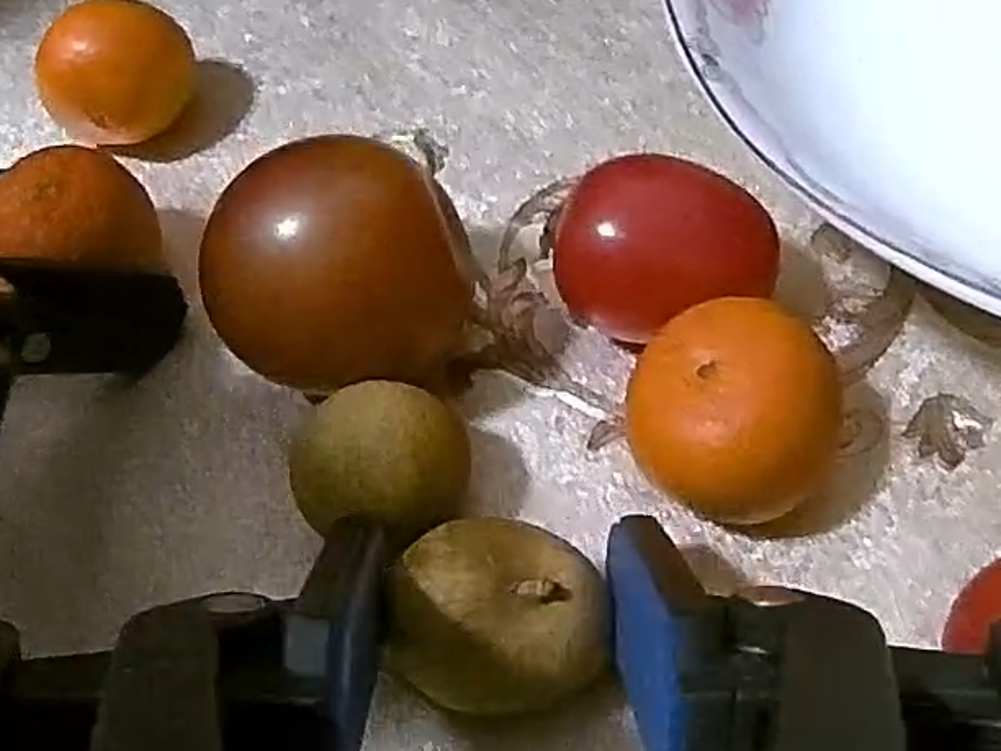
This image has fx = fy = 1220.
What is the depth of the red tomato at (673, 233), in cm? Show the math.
True size ≈ 3.3 cm
Edges: (554, 276), (761, 203)
Size in the image = √((761 − 554)² + (276 − 203)²) = 219 px
Depth = focal length × true size ÷ size in the image = 1220 × 3.3 ÷ 219 = 18.4 cm
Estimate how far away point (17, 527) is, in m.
0.19
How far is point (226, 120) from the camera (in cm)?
24.5
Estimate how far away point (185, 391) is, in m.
0.20
